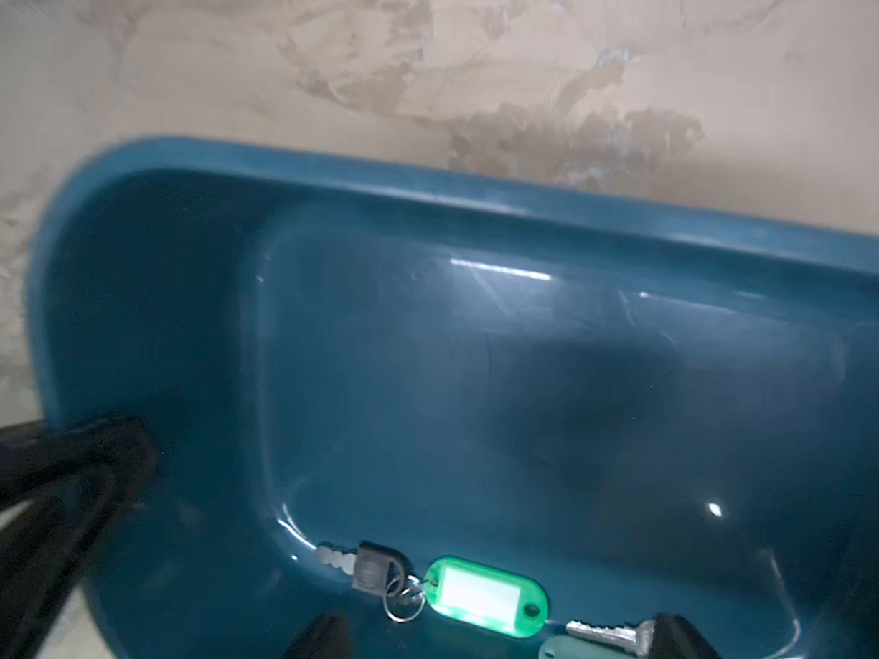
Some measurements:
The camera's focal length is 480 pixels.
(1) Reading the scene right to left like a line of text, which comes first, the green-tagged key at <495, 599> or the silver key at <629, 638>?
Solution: the silver key
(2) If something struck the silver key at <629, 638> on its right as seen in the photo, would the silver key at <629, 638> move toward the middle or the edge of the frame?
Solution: the middle
